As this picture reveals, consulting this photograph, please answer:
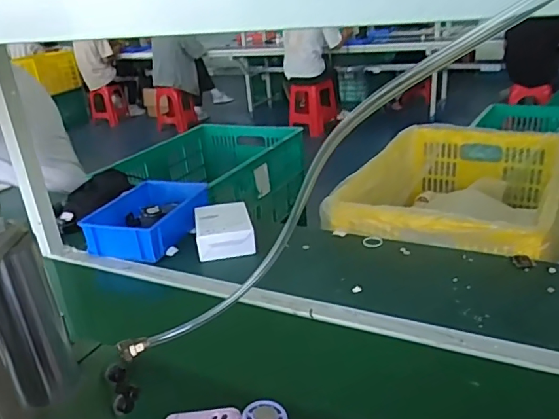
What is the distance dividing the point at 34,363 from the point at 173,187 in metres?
1.04

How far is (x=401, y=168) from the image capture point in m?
1.54

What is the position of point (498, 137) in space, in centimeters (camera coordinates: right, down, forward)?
(62.0, -20.3, 150.3)

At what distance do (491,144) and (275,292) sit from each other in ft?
3.05

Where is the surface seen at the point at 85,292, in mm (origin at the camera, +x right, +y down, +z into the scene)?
(-459, 196, 1202)

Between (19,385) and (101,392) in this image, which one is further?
(101,392)

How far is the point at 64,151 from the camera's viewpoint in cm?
179.9

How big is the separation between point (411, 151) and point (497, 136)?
0.25 metres

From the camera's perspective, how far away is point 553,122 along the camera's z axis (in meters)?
2.34

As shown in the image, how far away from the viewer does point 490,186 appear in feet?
5.11

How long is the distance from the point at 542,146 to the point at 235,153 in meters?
1.03

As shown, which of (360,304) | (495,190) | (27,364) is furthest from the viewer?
(495,190)

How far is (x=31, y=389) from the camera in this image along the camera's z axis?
13.83 inches

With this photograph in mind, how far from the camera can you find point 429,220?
107.0cm

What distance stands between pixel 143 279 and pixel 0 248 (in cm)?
80.2

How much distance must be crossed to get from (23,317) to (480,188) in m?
1.46

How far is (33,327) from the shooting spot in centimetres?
34.1

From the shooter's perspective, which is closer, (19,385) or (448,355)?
(19,385)

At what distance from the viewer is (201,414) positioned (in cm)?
65.5

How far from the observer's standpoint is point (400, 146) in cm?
158.9

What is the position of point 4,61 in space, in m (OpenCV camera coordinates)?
(-0.540, -0.289, 1.027)

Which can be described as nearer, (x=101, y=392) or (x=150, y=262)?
(x=101, y=392)

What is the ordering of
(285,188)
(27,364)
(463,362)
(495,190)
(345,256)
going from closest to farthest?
(27,364)
(463,362)
(345,256)
(495,190)
(285,188)
